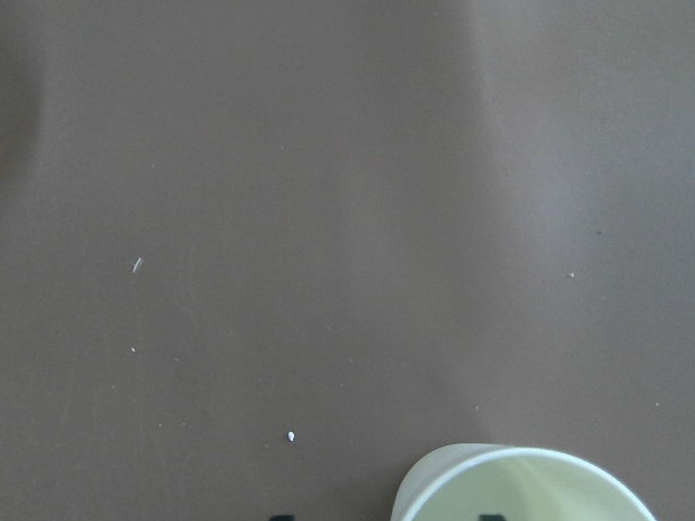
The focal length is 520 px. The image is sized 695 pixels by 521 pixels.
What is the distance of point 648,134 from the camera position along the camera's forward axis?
239mm

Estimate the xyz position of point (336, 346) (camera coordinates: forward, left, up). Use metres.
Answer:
(0.220, 0.004, -0.037)

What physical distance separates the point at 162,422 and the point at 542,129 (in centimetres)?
21.2

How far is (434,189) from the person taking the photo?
0.234 m

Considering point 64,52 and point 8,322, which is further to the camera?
point 64,52

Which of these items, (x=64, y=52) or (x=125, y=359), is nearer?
(x=125, y=359)

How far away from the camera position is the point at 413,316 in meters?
0.222

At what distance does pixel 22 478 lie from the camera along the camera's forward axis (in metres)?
0.210

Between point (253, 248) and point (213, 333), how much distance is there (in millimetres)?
40

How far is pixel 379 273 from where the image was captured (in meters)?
0.226

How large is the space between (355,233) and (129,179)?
0.347 feet

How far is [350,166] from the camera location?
23.7 centimetres

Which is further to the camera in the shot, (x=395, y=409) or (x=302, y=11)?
(x=302, y=11)

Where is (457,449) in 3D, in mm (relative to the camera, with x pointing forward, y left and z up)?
(210, -45, -77)

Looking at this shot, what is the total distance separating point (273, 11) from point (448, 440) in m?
0.214

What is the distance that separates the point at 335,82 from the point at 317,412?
15.0cm

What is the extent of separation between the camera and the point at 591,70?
246mm

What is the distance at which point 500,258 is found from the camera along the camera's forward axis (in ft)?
0.746

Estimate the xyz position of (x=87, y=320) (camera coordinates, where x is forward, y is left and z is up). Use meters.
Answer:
(0.223, 0.112, -0.026)

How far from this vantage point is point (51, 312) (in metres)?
0.224

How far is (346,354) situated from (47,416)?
127 mm
